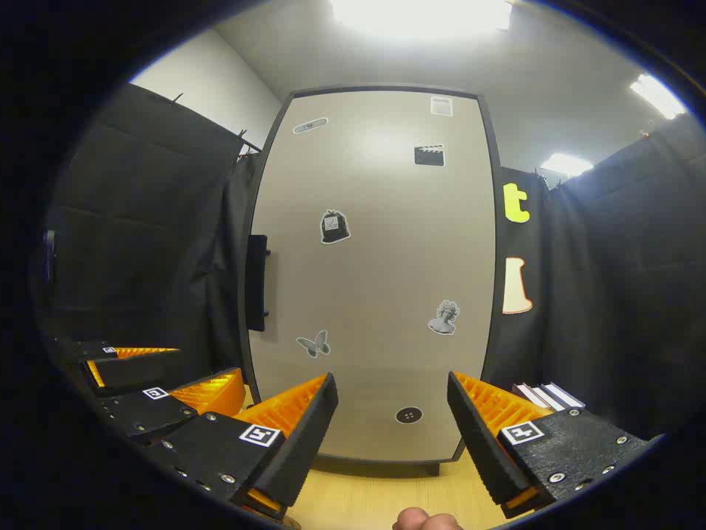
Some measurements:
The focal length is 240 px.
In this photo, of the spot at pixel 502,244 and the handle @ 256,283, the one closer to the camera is the spot at pixel 502,244.
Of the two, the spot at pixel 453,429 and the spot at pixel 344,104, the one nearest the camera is the spot at pixel 453,429.
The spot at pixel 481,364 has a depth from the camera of 10.3 inches.
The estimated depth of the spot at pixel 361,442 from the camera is 11.8 inches.
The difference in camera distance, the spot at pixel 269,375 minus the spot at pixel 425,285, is 1.9 inches.
